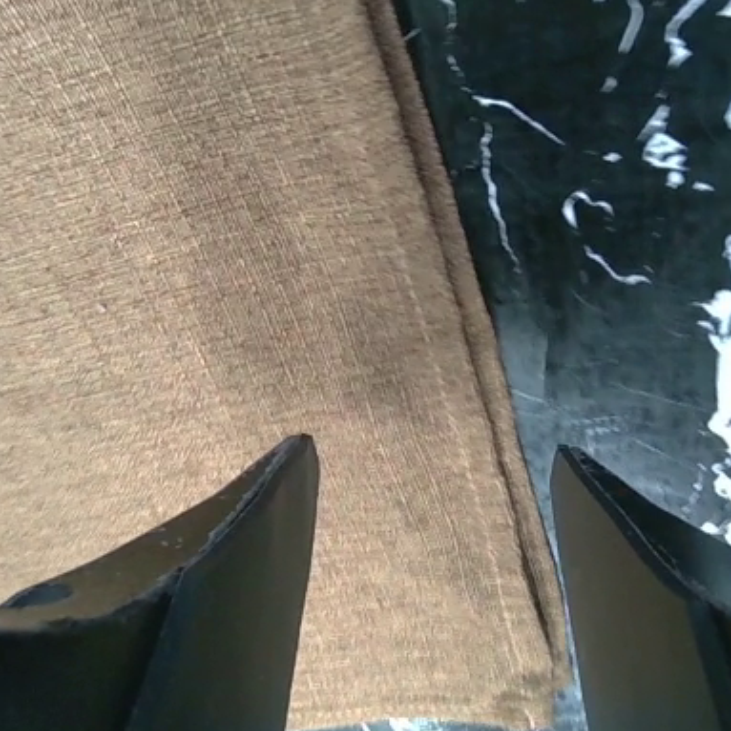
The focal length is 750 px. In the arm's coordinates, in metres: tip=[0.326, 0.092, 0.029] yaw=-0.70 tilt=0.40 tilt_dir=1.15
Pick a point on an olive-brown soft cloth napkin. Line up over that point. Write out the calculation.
Olive-brown soft cloth napkin: pixel (142, 239)
Spot straight below the gripper: (438, 409)
Offset right in the image ≈ -0.061 m
Offset up in the image ≈ 0.039 m
Image right, in the arm's axes = (cos(yaw), sin(yaw)) = (cos(-0.70), sin(-0.70)) = (0.765, -0.644)
Image up, in the arm's axes = (-sin(yaw), cos(yaw)) = (0.644, 0.765)
Move = offset right × image right + offset up × image up = -0.061 × (0.765, -0.644) + 0.039 × (0.644, 0.765) = (-0.022, 0.069) m
Target = tip + move = (0.326, 0.092) + (-0.022, 0.069) = (0.304, 0.161) m
Length of the move = √((-0.022)² + 0.069²) = 0.072 m
Lined up already (within 0.02 m)? 0.072 ≥ 0.02, so no
